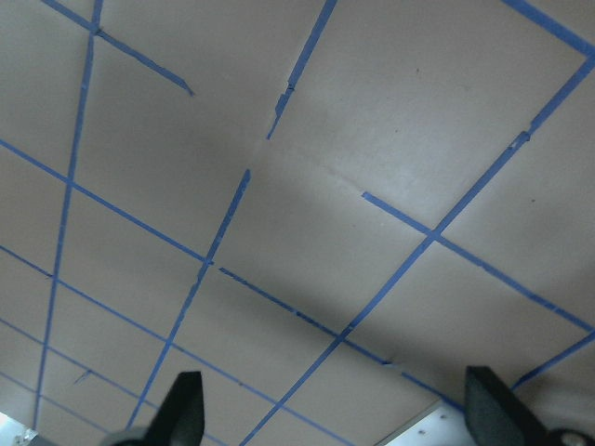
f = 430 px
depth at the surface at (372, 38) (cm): 43.8
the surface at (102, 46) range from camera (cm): 52.2
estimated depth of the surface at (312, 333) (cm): 69.1
